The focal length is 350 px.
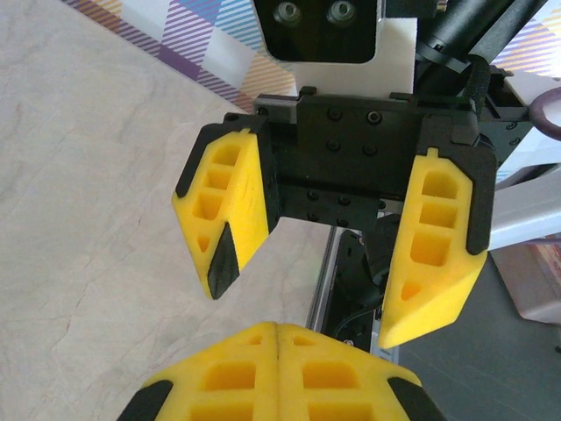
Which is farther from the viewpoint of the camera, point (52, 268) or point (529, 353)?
point (529, 353)

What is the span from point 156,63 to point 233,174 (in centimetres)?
57.5

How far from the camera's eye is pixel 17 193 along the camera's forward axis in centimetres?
37.7

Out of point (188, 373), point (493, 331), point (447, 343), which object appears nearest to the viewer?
point (188, 373)

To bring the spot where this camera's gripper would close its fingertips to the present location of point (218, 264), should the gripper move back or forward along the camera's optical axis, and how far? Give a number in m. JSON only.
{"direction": "forward", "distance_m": 0.026}

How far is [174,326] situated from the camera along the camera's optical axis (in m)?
0.37

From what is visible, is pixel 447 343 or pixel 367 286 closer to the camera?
pixel 367 286

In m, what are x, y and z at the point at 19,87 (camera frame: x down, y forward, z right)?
(-0.167, 0.457, -0.343)

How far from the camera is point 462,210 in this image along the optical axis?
0.348ft

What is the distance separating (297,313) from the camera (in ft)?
1.46

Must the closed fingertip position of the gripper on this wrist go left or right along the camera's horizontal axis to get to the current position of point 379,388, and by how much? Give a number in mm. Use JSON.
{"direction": "right", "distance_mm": 17}

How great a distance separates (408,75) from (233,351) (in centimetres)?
12.0

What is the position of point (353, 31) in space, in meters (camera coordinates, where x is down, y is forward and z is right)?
(-0.061, 0.116, 0.027)

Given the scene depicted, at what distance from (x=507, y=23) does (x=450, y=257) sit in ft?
0.49

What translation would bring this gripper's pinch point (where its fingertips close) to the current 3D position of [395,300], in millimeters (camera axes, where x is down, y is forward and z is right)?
(-10, 5, 33)

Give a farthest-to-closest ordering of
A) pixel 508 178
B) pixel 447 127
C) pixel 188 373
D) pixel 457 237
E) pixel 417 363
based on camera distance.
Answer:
pixel 417 363 > pixel 508 178 > pixel 447 127 > pixel 457 237 > pixel 188 373

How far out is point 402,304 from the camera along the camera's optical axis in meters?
0.10

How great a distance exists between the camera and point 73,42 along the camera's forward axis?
0.55m

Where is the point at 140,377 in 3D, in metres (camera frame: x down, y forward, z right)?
(0.160, 0.329, -0.130)

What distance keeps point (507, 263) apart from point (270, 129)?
0.69 meters

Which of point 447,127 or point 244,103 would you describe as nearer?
point 447,127

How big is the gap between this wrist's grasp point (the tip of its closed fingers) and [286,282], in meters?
0.38

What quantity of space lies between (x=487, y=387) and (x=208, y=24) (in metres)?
0.76

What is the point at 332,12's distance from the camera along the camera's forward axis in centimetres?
11.3

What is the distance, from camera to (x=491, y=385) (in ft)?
1.68

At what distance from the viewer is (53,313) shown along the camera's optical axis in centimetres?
32.8

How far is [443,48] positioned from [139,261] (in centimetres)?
35.6
